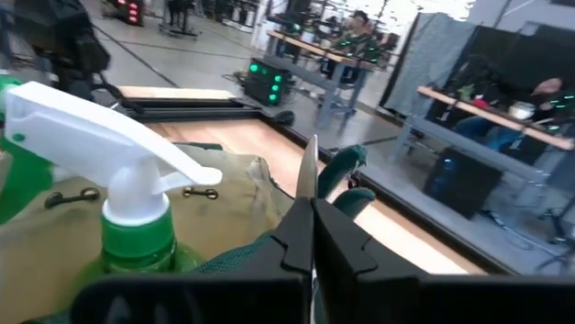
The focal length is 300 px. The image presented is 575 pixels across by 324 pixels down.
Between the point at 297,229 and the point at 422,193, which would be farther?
the point at 422,193

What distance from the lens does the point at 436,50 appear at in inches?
157.00

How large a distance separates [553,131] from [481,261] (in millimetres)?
2991

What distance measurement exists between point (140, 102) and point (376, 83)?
4.847m

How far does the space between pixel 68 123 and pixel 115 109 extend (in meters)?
0.424

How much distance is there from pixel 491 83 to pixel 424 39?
1.451 m

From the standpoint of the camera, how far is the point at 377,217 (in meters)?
0.468

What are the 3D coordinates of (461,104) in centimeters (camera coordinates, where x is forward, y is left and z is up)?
(269.6, -158.5, 52.5)

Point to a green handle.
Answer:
(347, 168)

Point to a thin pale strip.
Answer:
(308, 168)

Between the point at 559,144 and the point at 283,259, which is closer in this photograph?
the point at 283,259

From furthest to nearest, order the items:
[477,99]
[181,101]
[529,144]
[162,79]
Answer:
[162,79] > [477,99] > [529,144] > [181,101]

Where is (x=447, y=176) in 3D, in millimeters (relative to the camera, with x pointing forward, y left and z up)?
(2749, -1486, -136)

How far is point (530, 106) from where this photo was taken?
271.6cm

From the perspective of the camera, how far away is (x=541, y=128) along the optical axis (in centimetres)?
255.0

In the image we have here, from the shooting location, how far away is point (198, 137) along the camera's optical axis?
0.529 m

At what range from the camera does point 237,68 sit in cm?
463.2

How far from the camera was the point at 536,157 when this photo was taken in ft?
8.548

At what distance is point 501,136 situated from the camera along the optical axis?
2680 millimetres
